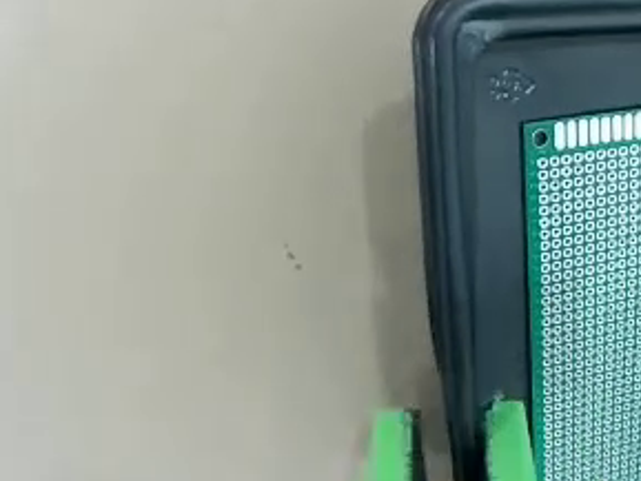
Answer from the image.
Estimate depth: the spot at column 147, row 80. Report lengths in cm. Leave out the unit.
13.2
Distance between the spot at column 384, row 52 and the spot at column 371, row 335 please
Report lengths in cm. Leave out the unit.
5.4
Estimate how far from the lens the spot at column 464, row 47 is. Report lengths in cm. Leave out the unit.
10.8
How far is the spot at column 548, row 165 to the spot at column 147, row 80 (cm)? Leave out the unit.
7.4
